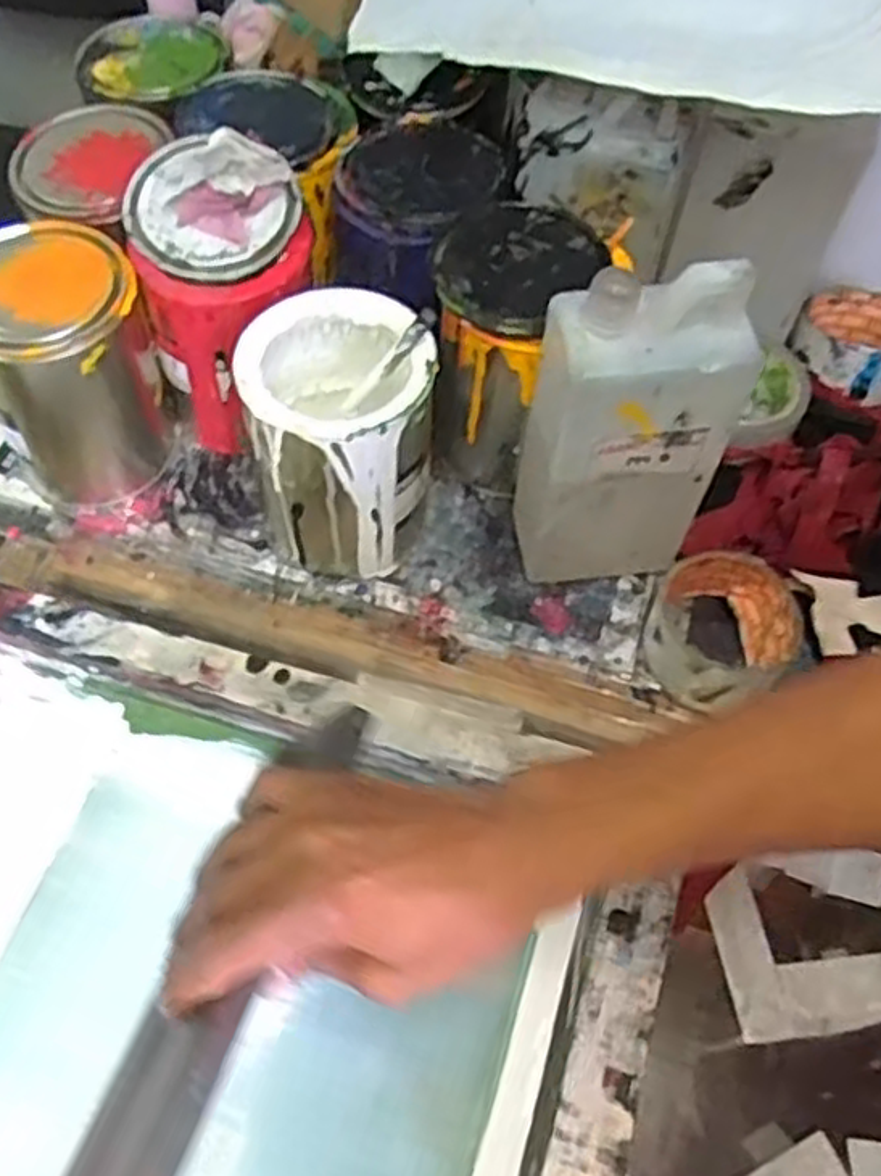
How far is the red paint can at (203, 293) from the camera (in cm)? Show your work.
Endpoints: (152, 153), (240, 451)
Real size ≈ 20.1 cm
Size in pixels = sqrt((240 - 152)^2 + (451 - 153)^2) = 311 px
Focal length ≈ 990 px
Distance from the camera = focal length * real size / size in pixels = 990 * 20.1 / 311 = 64.0 cm
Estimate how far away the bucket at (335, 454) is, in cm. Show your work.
Endpoints: (335, 288), (335, 578)
Real size ≈ 17.8 cm
Size in pixels = 578 - 288 = 290 px
Distance from the camera = focal length * real size / size in pixels = 990 * 17.8 / 290 = 60.8 cm
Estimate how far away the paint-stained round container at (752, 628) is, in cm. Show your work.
Endpoints: (642, 635), (805, 635)
Real size ≈ 9.6 cm
Size in pixels = 805 - 642 = 163 px
Distance from the camera = focal length * real size / size in pixels = 990 * 9.6 / 163 = 58.3 cm
